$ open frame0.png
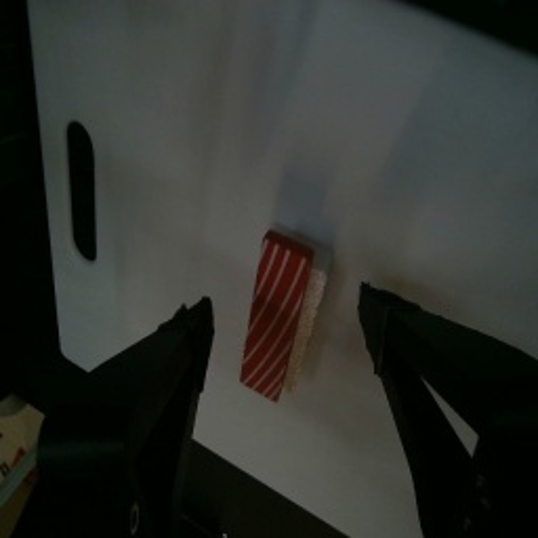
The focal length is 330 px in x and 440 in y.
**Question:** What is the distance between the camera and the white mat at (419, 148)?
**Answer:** 0.167 metres

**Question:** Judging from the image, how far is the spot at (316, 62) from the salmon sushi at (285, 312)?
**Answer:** 0.102 metres

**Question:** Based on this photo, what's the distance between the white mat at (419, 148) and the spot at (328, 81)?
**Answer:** 0.053 metres

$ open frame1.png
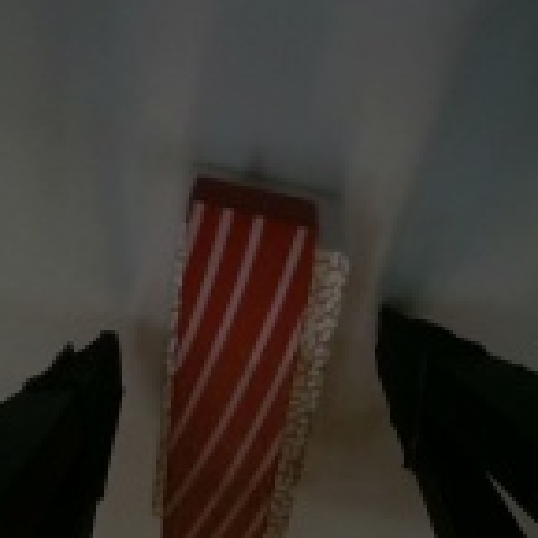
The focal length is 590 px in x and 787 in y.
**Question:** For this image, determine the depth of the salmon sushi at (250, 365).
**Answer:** 0.138 metres

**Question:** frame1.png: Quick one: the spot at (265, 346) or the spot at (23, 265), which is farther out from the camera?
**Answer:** the spot at (23, 265)

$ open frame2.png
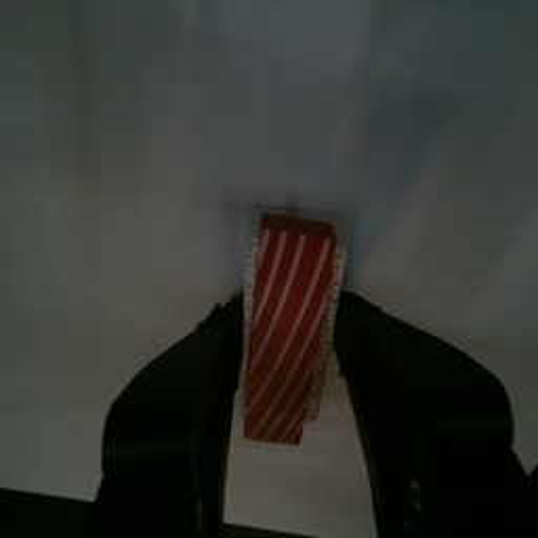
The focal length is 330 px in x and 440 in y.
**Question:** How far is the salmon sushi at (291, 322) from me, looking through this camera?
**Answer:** 0.132 metres

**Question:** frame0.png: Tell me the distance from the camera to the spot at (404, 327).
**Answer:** 0.106 metres

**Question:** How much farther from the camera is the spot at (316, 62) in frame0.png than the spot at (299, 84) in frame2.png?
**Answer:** 0.039 metres

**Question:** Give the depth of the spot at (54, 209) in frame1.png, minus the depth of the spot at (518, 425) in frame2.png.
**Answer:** -0.037 metres

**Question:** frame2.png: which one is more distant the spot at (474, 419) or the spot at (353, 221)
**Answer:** the spot at (353, 221)

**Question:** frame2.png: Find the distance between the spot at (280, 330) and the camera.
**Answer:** 0.133 metres

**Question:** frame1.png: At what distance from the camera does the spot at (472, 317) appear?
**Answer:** 0.167 metres

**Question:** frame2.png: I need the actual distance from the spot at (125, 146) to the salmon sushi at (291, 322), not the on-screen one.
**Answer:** 0.090 metres

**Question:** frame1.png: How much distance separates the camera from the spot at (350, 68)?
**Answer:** 0.143 metres

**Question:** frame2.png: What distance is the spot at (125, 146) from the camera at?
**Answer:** 0.141 metres

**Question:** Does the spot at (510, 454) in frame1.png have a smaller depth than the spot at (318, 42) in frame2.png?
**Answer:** yes

